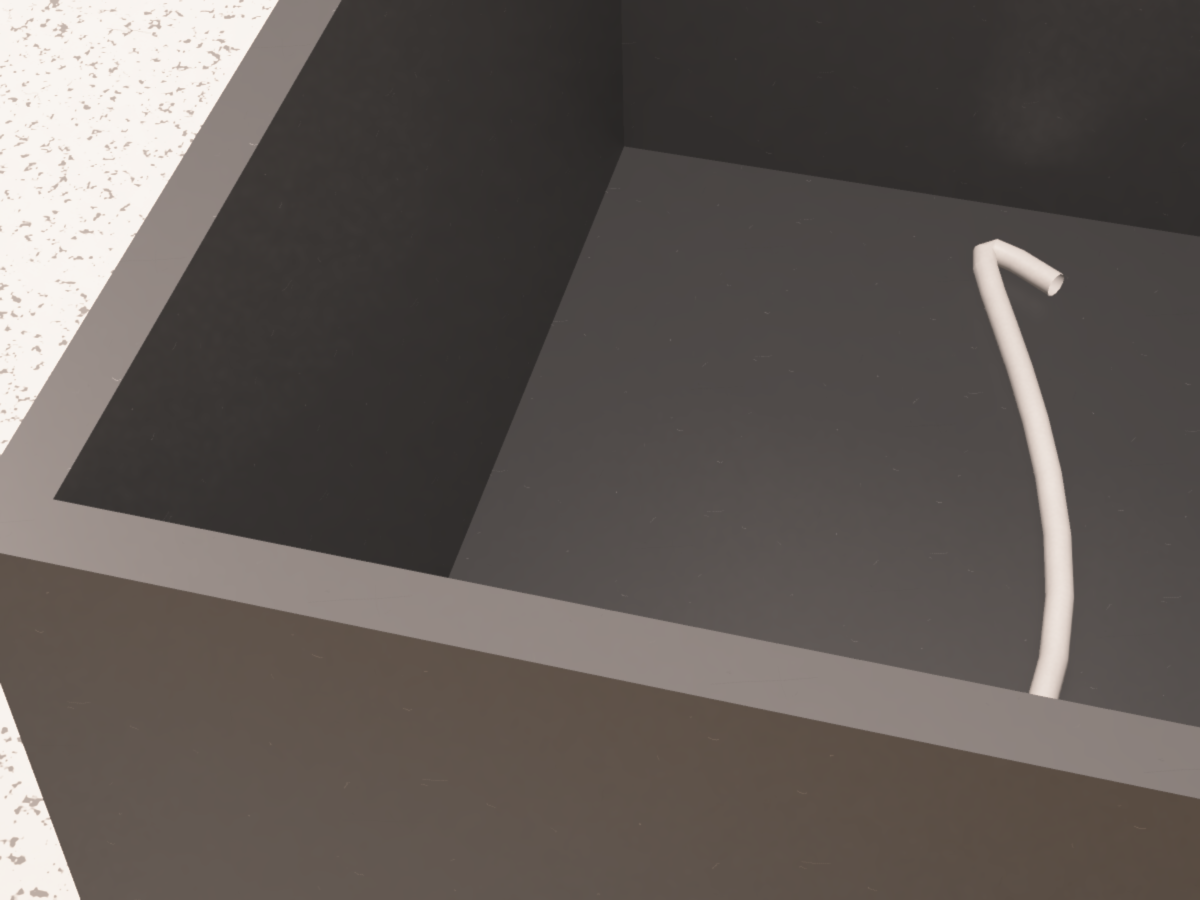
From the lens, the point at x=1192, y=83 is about 0.531 metres away.
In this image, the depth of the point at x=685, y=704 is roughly 0.266 metres.
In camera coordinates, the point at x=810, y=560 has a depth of 0.495 metres.
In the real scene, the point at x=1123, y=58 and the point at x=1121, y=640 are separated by 0.145 metres, point to point.
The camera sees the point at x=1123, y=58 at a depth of 0.531 metres.
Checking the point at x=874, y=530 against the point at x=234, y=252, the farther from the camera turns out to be the point at x=874, y=530.
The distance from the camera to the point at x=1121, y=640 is 0.478 metres.
